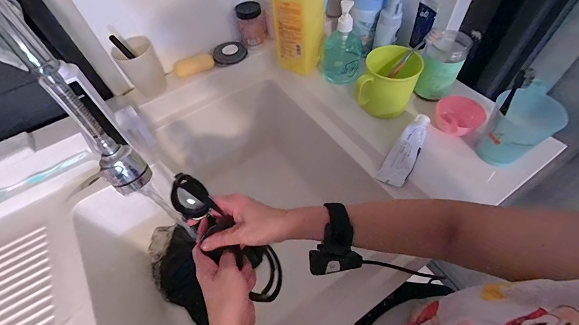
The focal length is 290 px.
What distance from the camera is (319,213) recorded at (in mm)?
373

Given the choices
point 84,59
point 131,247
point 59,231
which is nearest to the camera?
point 59,231

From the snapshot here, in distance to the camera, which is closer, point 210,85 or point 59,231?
point 59,231

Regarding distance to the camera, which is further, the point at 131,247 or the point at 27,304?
the point at 131,247

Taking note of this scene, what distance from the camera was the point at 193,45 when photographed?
0.659m

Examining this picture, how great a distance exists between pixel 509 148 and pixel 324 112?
1.110ft

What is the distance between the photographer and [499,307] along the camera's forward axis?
251 millimetres

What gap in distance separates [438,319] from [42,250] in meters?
0.644

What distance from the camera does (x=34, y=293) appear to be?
470 millimetres

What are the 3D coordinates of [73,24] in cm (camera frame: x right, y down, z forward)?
(-39.1, -25.0, 51.9)

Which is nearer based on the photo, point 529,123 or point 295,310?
point 529,123

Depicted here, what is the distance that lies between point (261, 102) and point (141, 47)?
28.5cm

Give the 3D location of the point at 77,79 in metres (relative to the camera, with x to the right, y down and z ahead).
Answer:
(-0.336, -0.132, 0.455)

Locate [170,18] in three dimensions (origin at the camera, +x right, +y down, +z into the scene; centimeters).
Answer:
(-25.6, -30.8, 61.4)

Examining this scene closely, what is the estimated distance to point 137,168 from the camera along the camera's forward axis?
38.2 centimetres

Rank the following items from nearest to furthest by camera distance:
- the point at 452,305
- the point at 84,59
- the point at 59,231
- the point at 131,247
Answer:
1. the point at 452,305
2. the point at 59,231
3. the point at 84,59
4. the point at 131,247

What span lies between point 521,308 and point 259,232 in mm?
264

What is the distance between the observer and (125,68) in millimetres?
594

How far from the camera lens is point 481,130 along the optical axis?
0.495 m

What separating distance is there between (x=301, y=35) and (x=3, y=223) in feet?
2.324

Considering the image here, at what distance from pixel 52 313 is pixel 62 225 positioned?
155mm

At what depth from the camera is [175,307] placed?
0.639 meters

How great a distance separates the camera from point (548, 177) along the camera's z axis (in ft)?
2.411
